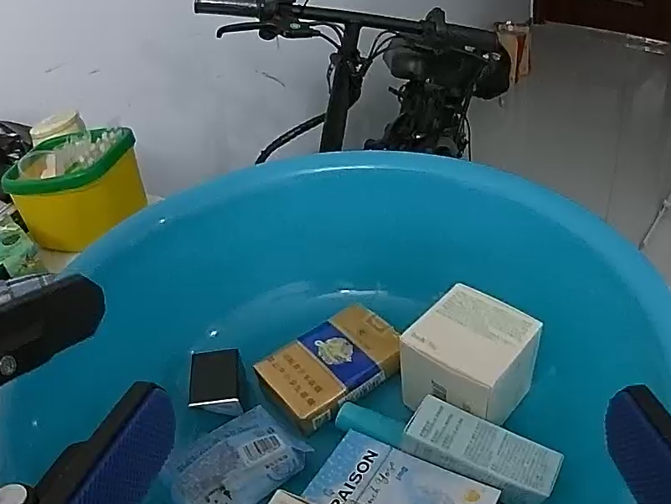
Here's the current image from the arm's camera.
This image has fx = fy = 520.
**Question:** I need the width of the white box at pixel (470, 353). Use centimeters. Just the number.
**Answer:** 7.2

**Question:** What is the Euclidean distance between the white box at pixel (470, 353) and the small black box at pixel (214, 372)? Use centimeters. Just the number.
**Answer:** 15.0

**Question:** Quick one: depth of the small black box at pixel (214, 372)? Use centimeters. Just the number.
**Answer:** 28.7

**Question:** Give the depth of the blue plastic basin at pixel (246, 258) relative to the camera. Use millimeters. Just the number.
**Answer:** 343

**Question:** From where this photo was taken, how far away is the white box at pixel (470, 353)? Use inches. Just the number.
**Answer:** 10.1

